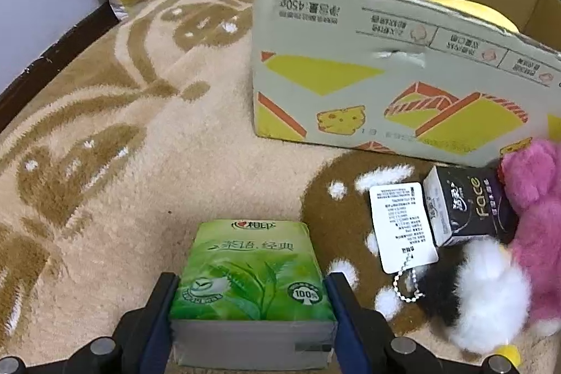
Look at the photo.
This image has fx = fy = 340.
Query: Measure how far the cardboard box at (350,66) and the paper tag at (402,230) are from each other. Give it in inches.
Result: About 3.8in
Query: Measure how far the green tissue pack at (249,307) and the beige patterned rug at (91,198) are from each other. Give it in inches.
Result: About 5.4in
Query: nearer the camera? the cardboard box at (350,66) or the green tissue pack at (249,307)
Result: The green tissue pack
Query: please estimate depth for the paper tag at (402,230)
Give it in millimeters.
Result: About 184mm
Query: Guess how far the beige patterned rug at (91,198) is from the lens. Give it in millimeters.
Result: About 191mm
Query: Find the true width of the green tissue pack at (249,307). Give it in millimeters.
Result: About 49mm
